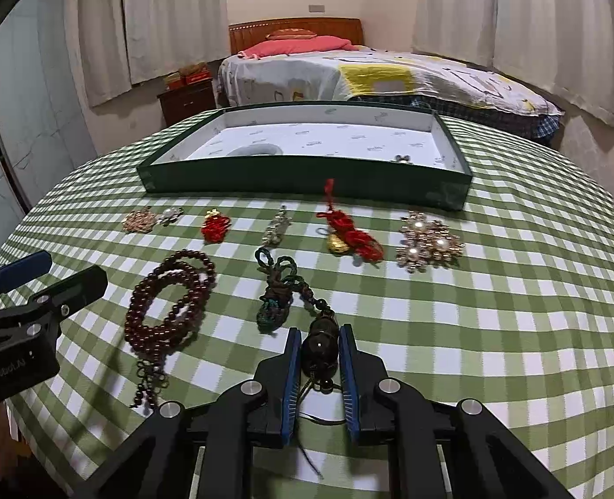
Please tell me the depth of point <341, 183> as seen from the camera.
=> 8.3 inches
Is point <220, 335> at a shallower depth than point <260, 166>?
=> yep
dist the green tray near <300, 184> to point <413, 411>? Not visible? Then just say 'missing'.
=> 7.6 inches
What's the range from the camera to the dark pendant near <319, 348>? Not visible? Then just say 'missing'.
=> 4.1 inches
